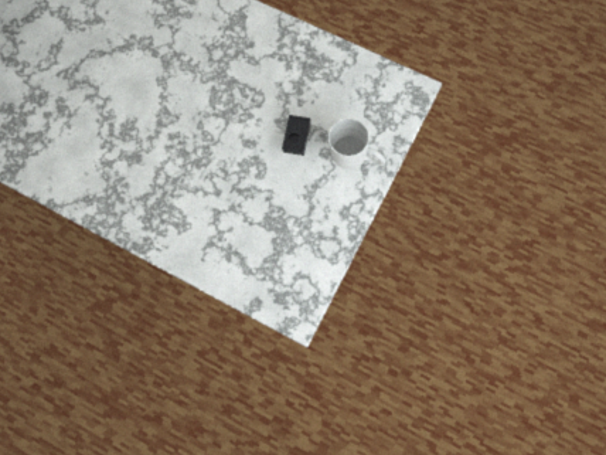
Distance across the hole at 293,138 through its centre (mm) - 21 millimeters
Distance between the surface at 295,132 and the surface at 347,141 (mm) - 104 millimeters
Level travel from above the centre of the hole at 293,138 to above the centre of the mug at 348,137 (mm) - 109 millimeters
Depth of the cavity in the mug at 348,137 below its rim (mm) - 80 millimeters
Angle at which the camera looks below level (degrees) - 77 deg
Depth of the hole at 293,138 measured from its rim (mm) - 10 millimeters
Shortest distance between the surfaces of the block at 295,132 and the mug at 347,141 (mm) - 49 millimeters
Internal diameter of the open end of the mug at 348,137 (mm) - 71 millimeters
